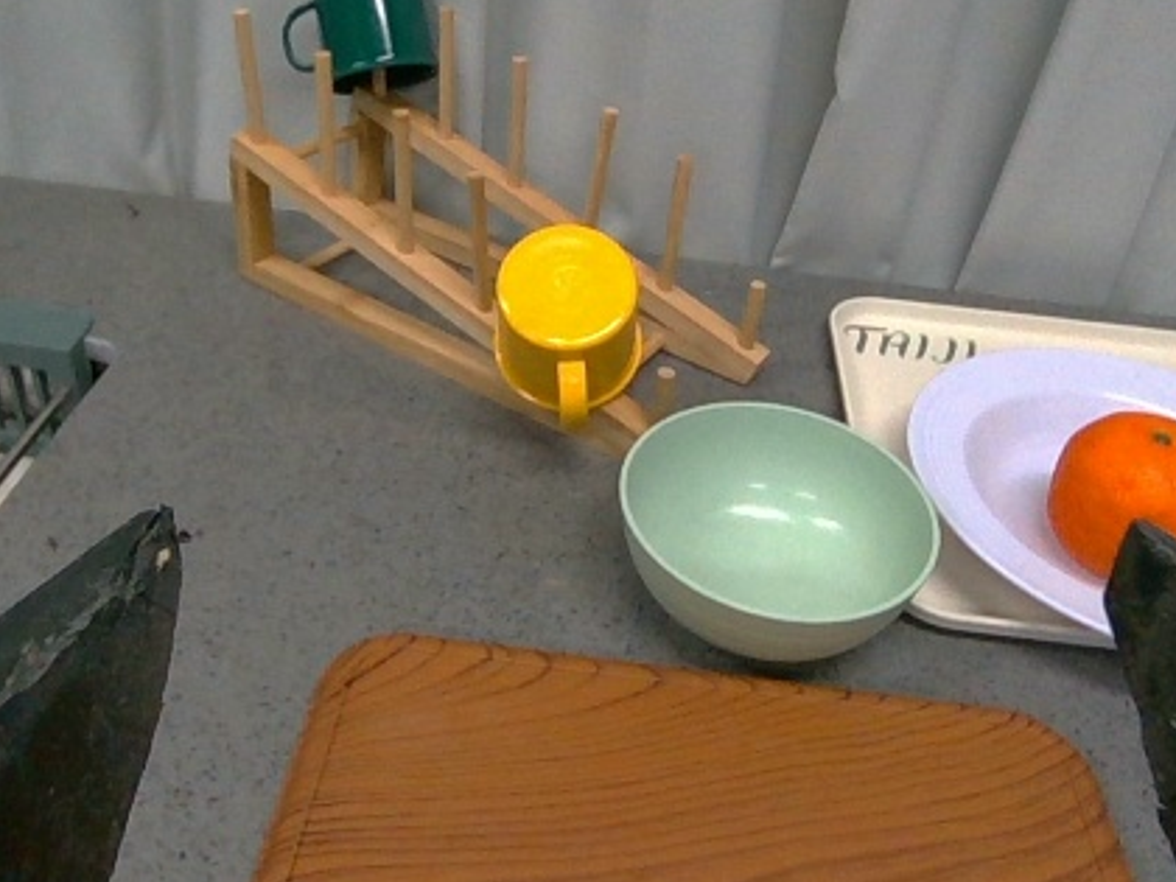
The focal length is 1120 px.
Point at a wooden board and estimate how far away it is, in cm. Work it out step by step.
Position in the image: (516, 824)
Opposite edges: (275, 820), (1107, 820)
Size in pixels = 1107 − 275 = 832 px
Physical size ≈ 30.6 cm
Depth = focal length × physical size ÷ size in pixels = 1120 × 30.6 ÷ 832 = 41.2 cm
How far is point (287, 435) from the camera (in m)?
0.592
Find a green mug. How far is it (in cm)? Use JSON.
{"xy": [368, 4], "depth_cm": 69.4}
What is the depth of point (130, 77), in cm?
77.7
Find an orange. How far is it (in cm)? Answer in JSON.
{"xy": [1132, 466], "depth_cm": 50.1}
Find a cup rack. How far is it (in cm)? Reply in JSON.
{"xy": [303, 172], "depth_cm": 66.2}
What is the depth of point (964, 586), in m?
0.520
